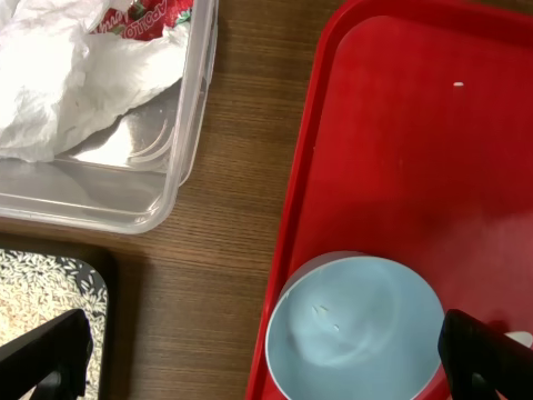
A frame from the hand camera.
distance from fingertips to the red tray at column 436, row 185? Answer in cm. A rough figure will do.
21 cm.
